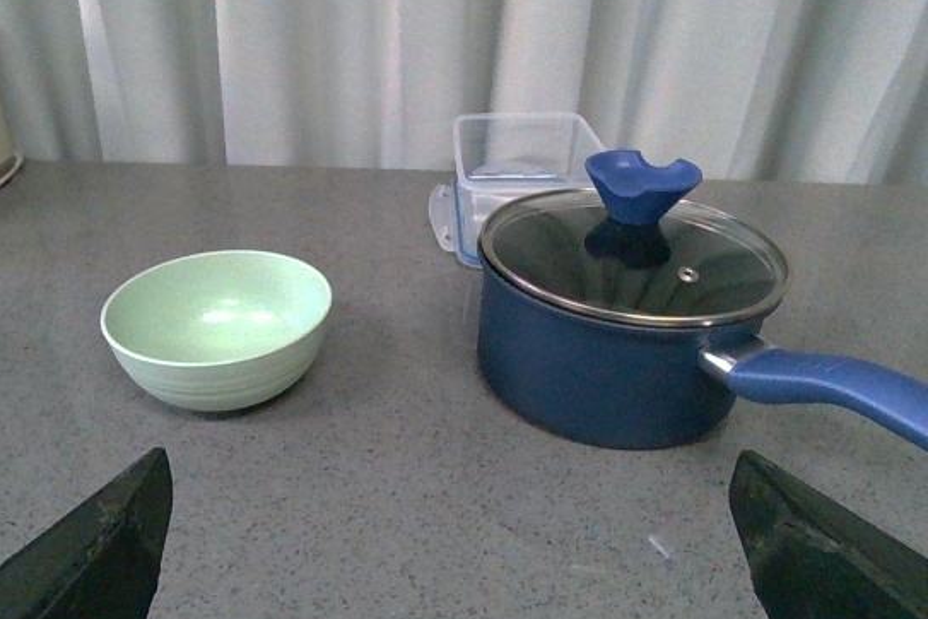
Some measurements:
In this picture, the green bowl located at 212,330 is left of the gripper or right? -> left
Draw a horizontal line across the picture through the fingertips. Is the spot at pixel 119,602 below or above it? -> below
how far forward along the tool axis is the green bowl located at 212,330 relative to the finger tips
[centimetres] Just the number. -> 31.6
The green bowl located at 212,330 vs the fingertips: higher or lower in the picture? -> higher
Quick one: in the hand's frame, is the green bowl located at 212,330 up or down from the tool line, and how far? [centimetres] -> down 17.0
